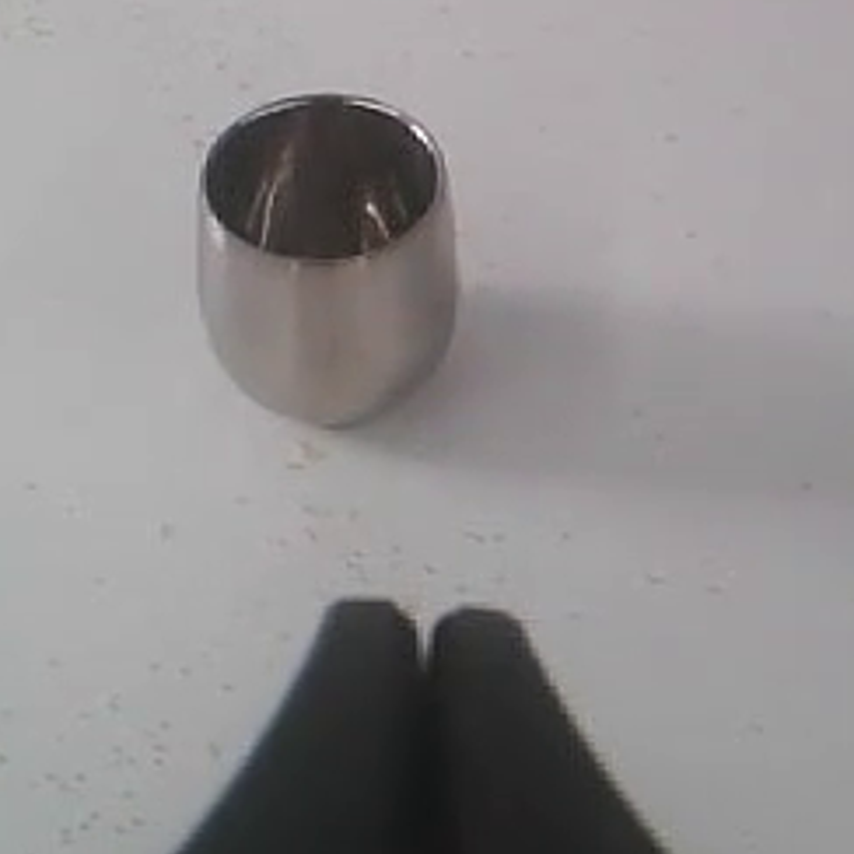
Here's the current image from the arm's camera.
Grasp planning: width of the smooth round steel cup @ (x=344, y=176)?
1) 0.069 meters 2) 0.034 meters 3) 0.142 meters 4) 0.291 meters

1

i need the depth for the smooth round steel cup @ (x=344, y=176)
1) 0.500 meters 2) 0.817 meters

1

